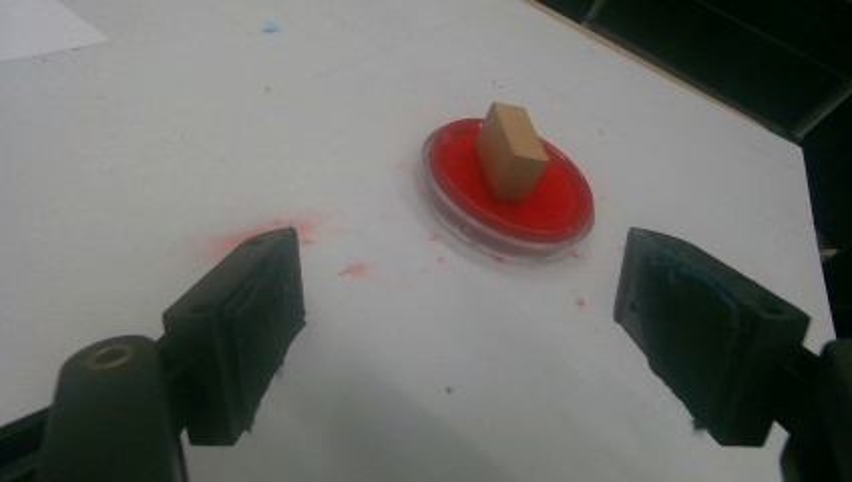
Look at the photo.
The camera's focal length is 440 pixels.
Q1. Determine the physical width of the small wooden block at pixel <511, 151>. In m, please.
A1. 0.025 m wide.

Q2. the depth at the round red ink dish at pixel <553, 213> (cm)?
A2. The round red ink dish at pixel <553, 213> sits about 17.8 cm away.

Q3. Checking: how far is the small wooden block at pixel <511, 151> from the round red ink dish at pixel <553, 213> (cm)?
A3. Straight line: 3.5 cm.

